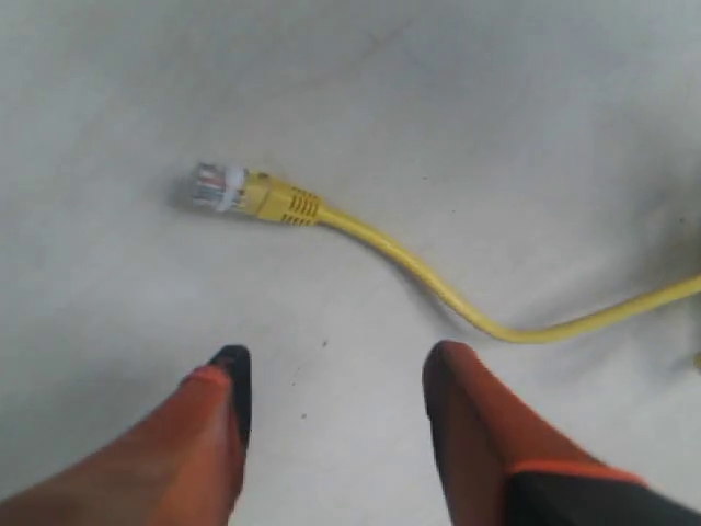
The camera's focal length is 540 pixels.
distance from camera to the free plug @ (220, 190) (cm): 14.6
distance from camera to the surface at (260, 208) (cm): 15.4
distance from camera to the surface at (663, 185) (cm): 20.2
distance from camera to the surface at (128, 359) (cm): 17.9
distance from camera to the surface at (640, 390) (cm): 22.9
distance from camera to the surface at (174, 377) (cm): 18.3
